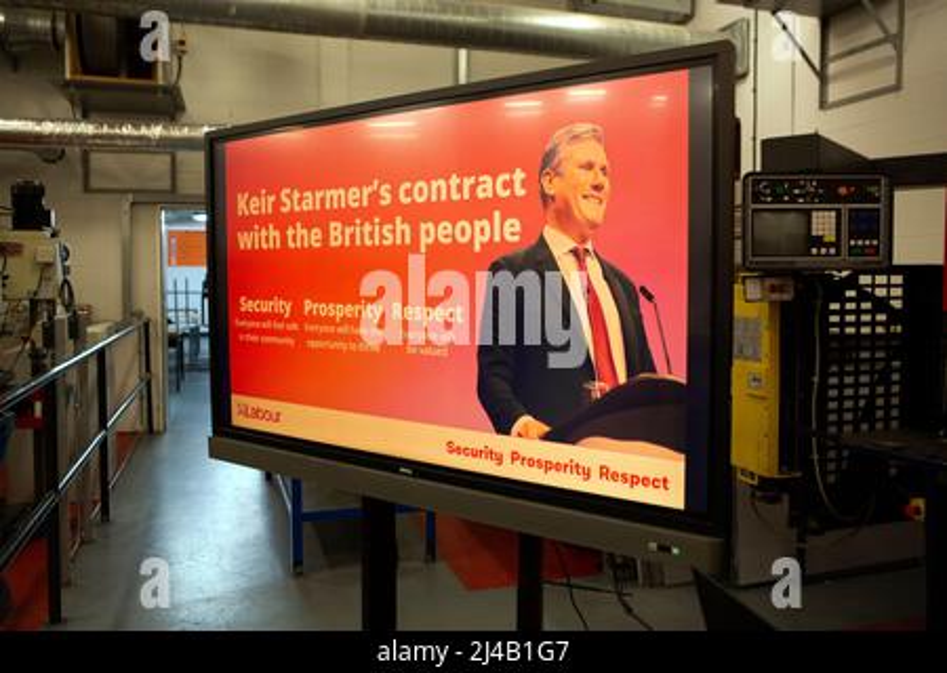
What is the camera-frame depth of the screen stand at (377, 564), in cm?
132.2
